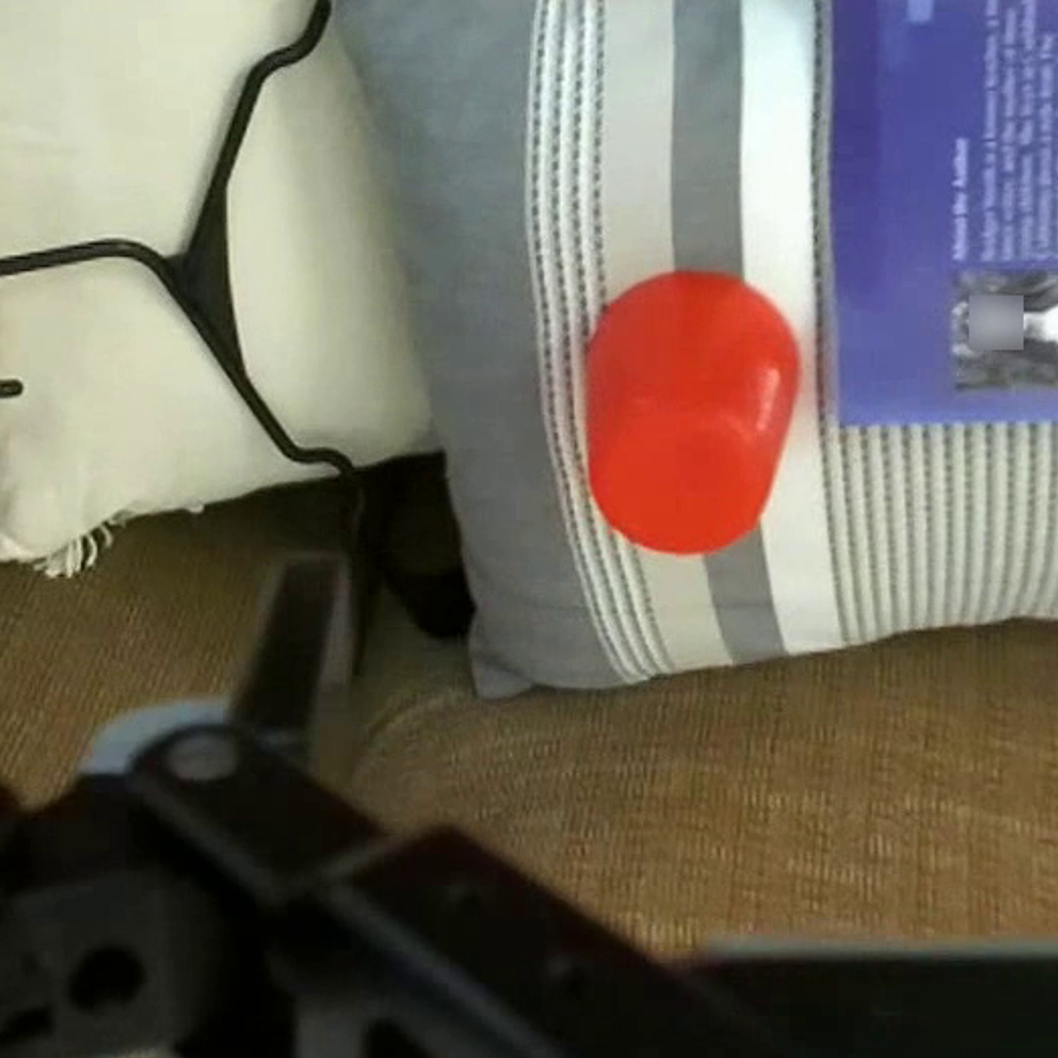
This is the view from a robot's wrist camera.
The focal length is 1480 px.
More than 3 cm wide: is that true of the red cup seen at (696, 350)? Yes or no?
Yes.
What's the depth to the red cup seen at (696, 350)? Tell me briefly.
The range from the camera to the red cup seen at (696, 350) is 479 mm.
